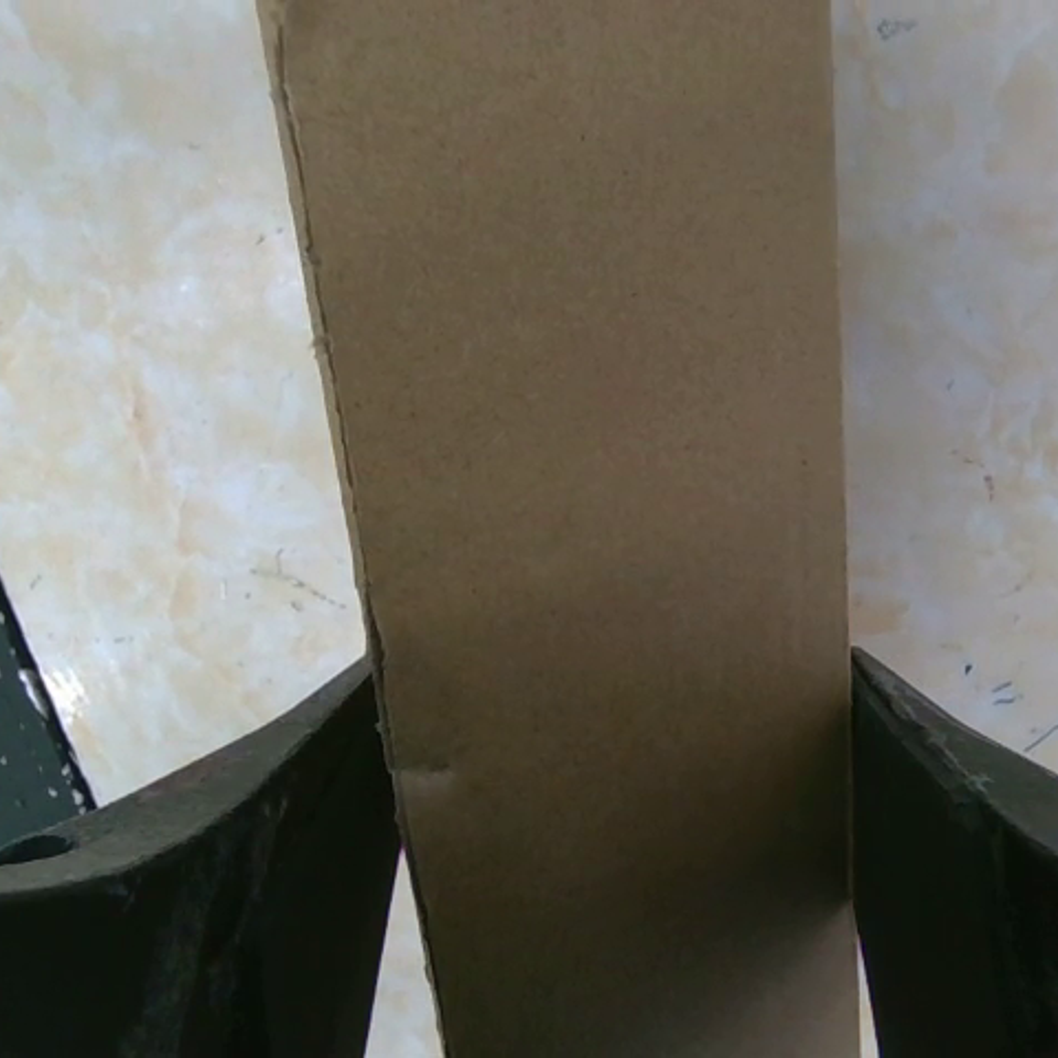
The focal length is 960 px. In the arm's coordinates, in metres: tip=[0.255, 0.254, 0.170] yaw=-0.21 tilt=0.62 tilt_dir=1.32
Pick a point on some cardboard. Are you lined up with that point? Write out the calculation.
Cardboard: pixel (560, 164)
Where the gripper would land if lowered straight down: (630, 666)
Gap right in the image ≈ -0.006 m
Gap up in the image ≈ 0.067 m
Image right, in the arm's axes = (cos(yaw), sin(yaw)) = (cos(-0.21), sin(-0.21)) = (0.978, -0.208)
Image up, in the arm's axes = (-sin(yaw), cos(yaw)) = (0.208, 0.978)
Move = gap right × image right + gap up × image up = -0.006 × (0.978, -0.208) + 0.067 × (0.208, 0.978) = (0.008, 0.067) m
Goal = tip + move = (0.255, 0.254) + (0.008, 0.067) = (0.263, 0.321) m
Length of the move = √(0.008² + 0.067²) = 0.067 m
Lined up (within 0.02 m)? 0.067 ≥ 0.02, so no
